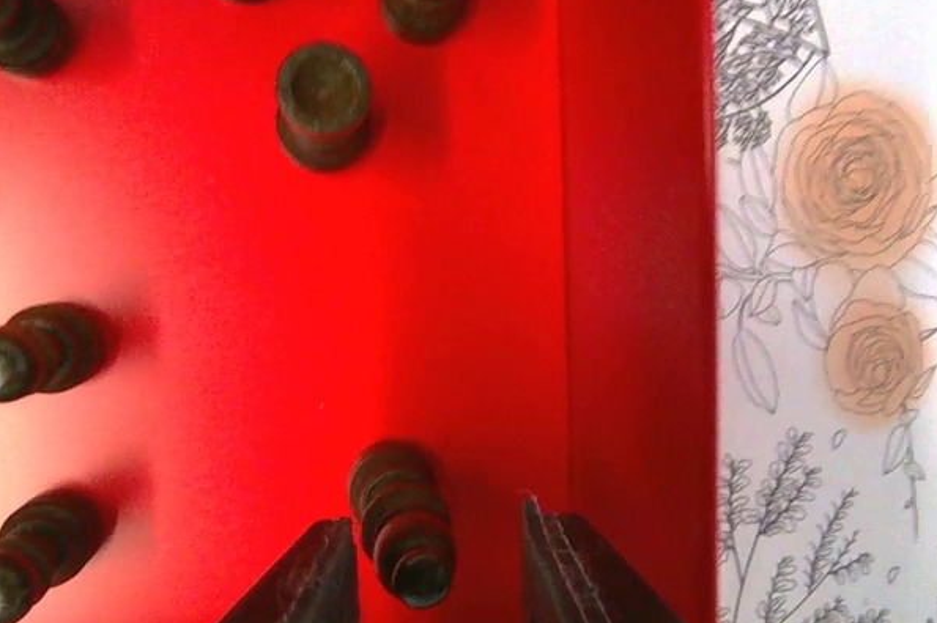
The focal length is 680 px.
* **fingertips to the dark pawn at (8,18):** 10.3 centimetres
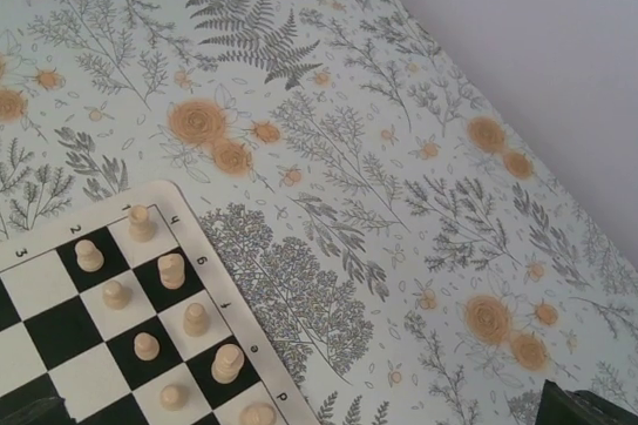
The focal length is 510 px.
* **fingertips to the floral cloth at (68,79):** 39.1 centimetres
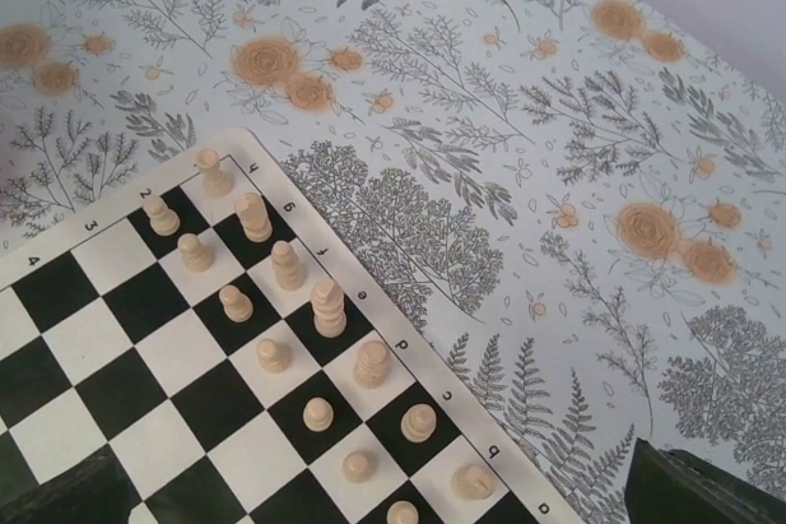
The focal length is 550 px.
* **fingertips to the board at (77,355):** 26.4 centimetres
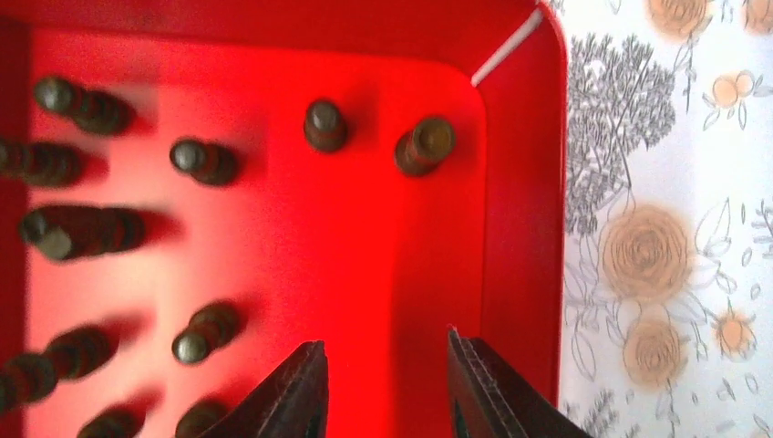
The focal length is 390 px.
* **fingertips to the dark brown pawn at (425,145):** 6.1 centimetres
